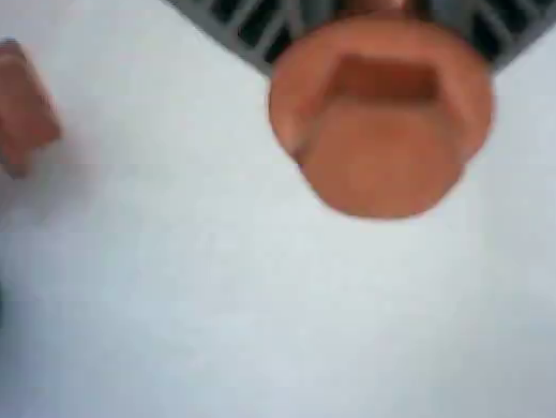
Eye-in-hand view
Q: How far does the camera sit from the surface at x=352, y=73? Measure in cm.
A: Approximately 6.4 cm.
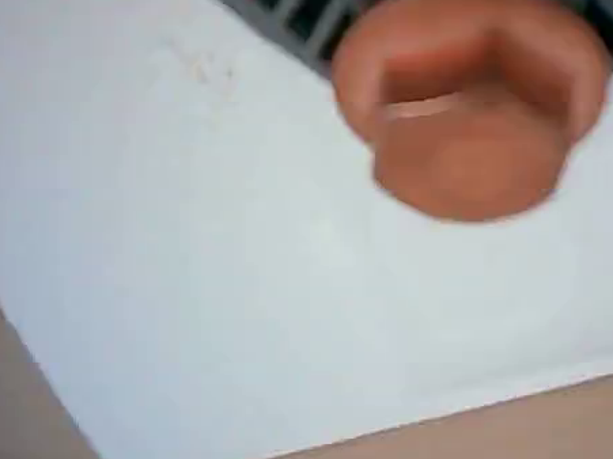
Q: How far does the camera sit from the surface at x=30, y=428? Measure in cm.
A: Approximately 29.0 cm.
